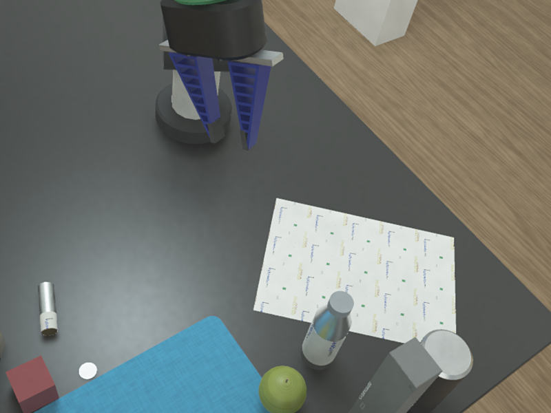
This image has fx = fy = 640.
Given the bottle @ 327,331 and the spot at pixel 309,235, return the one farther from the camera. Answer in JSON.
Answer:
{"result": "spot at pixel 309,235"}
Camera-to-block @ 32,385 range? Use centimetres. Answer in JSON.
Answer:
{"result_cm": 75.2}
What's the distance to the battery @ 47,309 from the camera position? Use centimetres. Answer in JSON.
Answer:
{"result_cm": 83.7}
